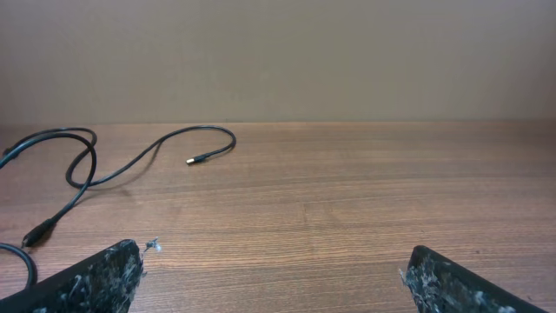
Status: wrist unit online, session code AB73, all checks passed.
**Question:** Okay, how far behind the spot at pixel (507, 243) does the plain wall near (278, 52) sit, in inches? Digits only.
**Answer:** 8.8

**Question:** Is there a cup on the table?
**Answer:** No, there isn't.

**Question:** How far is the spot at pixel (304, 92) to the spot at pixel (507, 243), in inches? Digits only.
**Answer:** 16.6

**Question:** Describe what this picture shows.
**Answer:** A mostly empty wooden surface with black cable lying on the left, a plain pale wall behind it, and two dark gripper fingers at the bottom corners.

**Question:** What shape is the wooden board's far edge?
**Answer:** A straight line.

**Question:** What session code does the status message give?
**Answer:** The session code is AB73.

